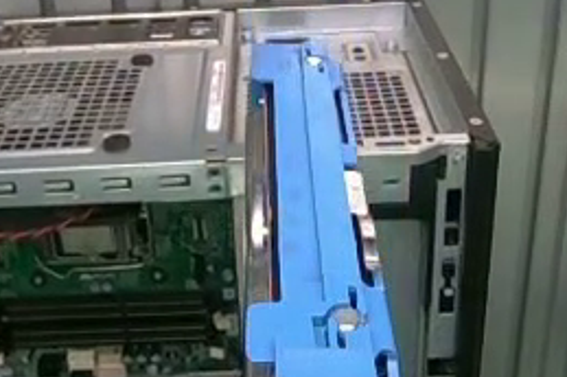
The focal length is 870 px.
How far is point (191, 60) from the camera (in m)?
0.410
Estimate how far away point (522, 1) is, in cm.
47.6
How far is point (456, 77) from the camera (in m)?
0.373
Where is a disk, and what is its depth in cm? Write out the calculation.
Position in the image: (320, 272)
Edges: (243, 344), (392, 322)
Size in pixels = √((392 − 243)² + (344 − 322)²) = 151 px
Physical size ≈ 2.7 cm
Distance = focal length × physical size / size in pixels = 870 × 2.7 / 151 = 15.6 cm
